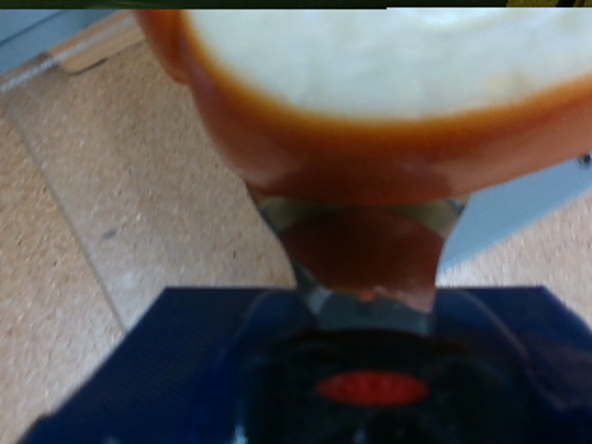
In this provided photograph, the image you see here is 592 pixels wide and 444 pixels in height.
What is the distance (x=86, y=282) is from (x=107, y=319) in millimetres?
21

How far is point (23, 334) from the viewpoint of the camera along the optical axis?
281 mm

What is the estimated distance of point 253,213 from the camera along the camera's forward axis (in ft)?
0.937

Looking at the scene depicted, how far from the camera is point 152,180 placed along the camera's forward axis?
28.8 centimetres

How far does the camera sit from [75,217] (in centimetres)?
28.7

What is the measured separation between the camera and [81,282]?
0.929 ft

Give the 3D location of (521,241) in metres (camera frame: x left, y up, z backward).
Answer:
(-0.112, -0.010, -0.283)

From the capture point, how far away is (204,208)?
0.287 metres

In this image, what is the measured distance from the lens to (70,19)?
0.750 feet

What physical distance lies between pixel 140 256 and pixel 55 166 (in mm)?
63

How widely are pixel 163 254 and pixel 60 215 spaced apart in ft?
0.180

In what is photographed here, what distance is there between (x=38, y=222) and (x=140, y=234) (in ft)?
0.167

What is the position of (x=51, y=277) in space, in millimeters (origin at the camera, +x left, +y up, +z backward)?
(120, -27, -284)

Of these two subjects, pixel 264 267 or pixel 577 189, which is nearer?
pixel 577 189

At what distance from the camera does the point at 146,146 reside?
0.291 meters

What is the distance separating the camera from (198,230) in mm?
285

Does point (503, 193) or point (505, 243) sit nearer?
point (503, 193)

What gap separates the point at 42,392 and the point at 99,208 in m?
0.092

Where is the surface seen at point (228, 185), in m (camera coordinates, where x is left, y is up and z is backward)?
(0.034, 0.018, -0.288)

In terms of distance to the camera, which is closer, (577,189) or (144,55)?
(577,189)

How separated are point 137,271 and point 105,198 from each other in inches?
1.57
